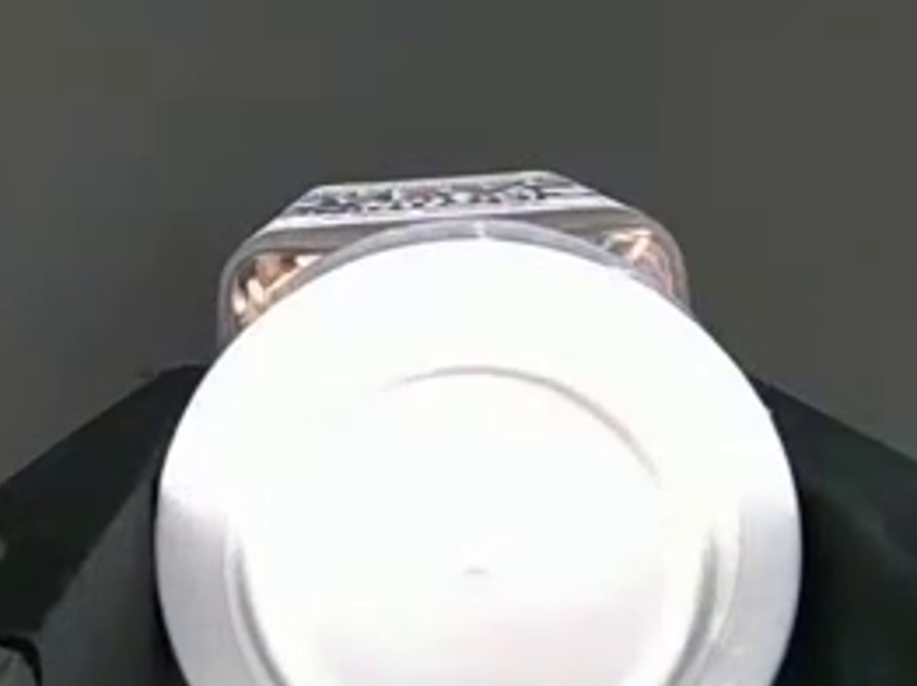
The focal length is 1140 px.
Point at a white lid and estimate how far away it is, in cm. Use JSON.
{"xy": [481, 498], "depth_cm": 7.8}
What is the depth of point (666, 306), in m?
0.079
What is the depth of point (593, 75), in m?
0.204
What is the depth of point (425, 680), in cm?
7.7
